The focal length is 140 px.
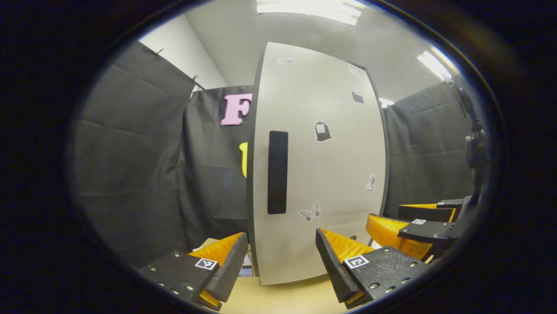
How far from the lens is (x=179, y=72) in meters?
0.488

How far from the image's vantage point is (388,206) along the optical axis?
61.1 centimetres

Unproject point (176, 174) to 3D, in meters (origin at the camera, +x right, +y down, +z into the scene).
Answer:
(-0.467, 0.077, 0.511)

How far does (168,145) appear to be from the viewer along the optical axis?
49.0cm

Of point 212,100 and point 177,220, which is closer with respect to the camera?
point 177,220

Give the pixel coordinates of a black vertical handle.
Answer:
(277, 172)

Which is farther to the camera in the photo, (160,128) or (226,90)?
(226,90)

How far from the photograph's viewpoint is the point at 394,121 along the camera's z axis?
0.699 m

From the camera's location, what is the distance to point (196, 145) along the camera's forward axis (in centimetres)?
57.4

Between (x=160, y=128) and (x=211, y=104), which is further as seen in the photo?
(x=211, y=104)

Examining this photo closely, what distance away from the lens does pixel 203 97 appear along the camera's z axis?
25.80 inches

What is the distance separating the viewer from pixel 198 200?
0.532 m

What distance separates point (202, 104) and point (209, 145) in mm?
300

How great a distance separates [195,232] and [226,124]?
2.059ft

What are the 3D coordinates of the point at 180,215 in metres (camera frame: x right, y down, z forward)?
(-0.462, 0.303, 0.493)

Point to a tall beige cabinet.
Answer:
[322,165]

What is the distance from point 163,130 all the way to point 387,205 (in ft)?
4.251

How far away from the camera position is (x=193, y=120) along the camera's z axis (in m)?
0.602

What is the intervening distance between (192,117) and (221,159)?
1.065ft
